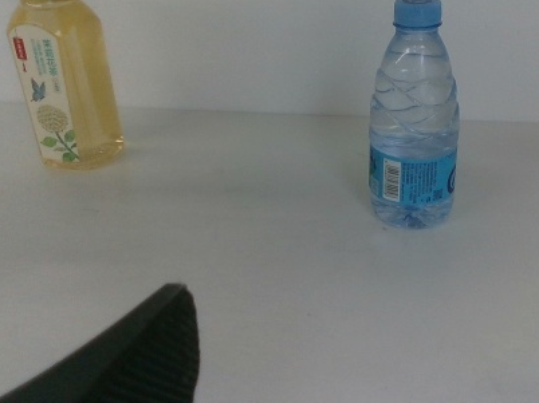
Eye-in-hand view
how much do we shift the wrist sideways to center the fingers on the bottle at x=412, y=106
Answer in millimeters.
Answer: It's 35 mm right.
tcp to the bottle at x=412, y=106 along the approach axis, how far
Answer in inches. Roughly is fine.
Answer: 12 in forward.
